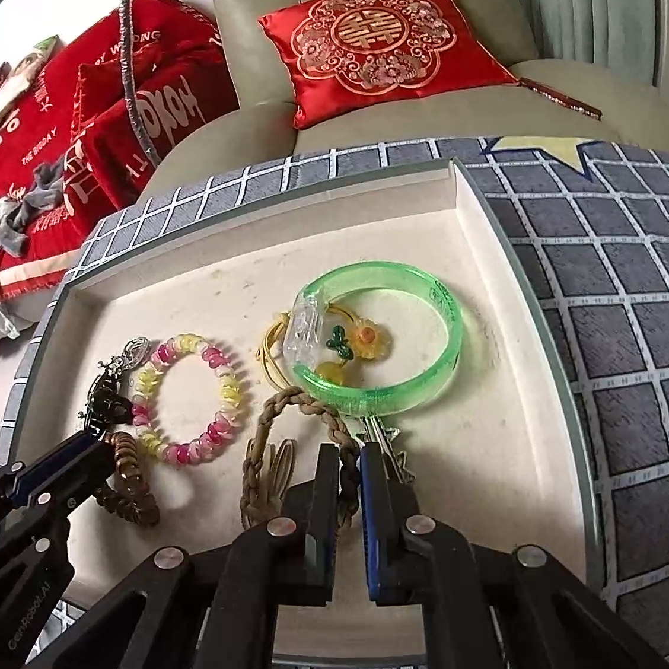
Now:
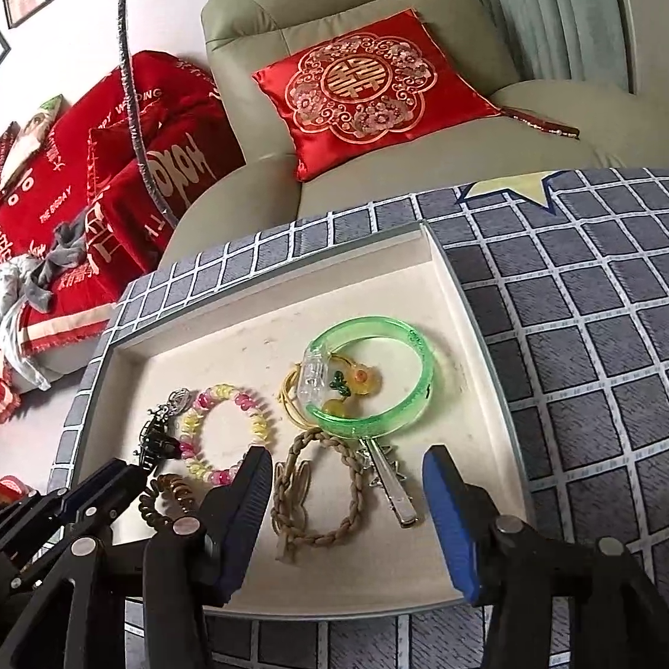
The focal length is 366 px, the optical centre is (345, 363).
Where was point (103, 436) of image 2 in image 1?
[49, 391]
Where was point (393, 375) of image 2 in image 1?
[406, 337]
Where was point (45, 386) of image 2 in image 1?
[14, 335]
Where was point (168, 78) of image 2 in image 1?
[169, 21]
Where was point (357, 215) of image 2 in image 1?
[365, 154]
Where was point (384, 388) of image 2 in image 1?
[394, 353]
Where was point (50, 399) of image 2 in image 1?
[19, 348]
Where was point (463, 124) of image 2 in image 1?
[479, 89]
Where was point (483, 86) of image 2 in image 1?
[503, 57]
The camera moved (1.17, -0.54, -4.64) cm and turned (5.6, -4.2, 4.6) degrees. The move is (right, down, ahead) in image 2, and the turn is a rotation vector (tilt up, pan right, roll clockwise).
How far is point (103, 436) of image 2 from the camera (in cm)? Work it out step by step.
Match in image 1: (49, 391)
Lens distortion: too large to triangulate
Depth by eye ≈ 25.1 cm
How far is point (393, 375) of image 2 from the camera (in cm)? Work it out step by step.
Match in image 1: (406, 337)
Lens distortion: small
Corrected for the turn = (406, 337) rotated by (-5.6, 4.2, -4.6) degrees = (433, 367)
Parallax in x = 433 − 393 = 40 px
Pixels from centre = 433 − 345 = 88 px
Depth = (focal length × move right − pixels from centre × move ahead) ÷ parallax = (366 × 1.17 − 88 × (-4.64)) ÷ 40 = (428.22 − (-408.32)) ÷ 40 = 836.54 ÷ 40 = 20.9 cm
